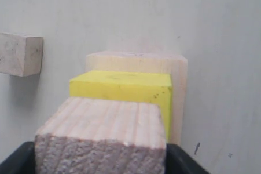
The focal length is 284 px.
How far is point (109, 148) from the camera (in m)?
0.10
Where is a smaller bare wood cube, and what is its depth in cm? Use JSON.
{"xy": [100, 165], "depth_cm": 9.9}
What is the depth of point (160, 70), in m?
0.22
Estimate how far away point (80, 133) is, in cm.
10.3
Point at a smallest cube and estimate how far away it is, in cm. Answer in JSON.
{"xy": [15, 54], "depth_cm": 28.2}
